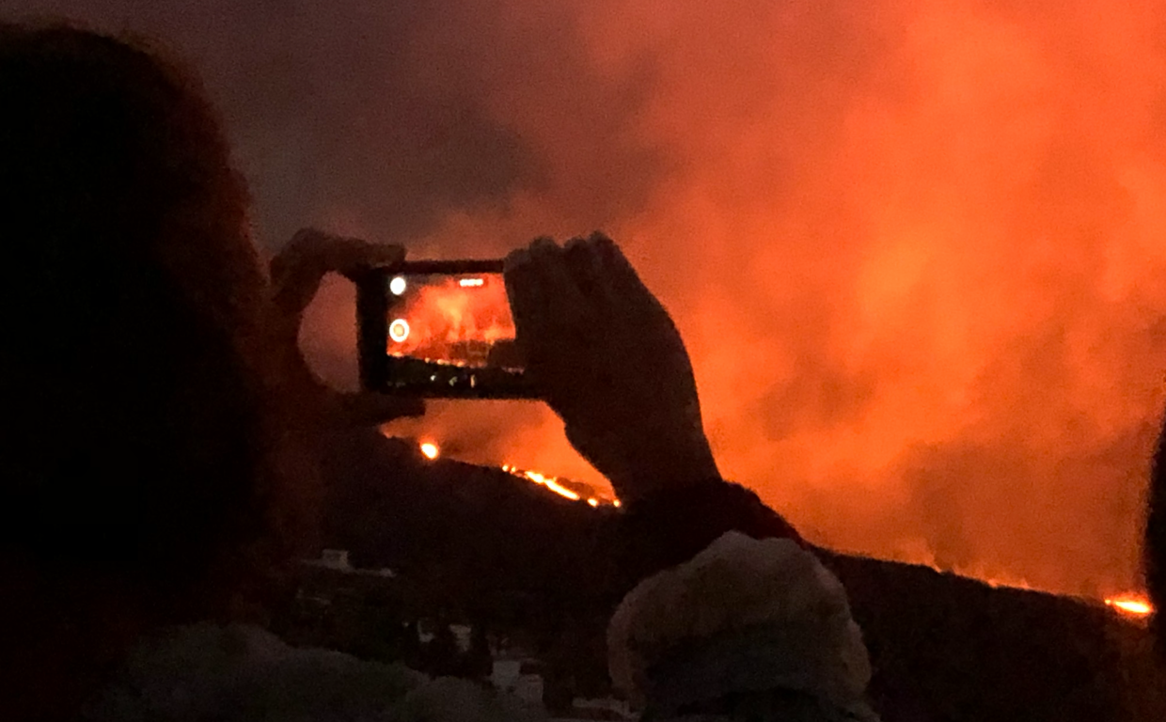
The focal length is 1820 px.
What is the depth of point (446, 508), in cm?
112.2
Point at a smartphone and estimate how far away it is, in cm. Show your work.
Position in the image: (440, 333)
Endpoints: (358, 305), (524, 363)
Size in the image = √((524 - 358)² + (363 - 305)²) = 176 px
Real size ≈ 9.0 cm
Distance = focal length × real size / size in the image = 1820 × 9.0 / 176 = 93.1 cm
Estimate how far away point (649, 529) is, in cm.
83.4
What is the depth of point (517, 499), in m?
1.133
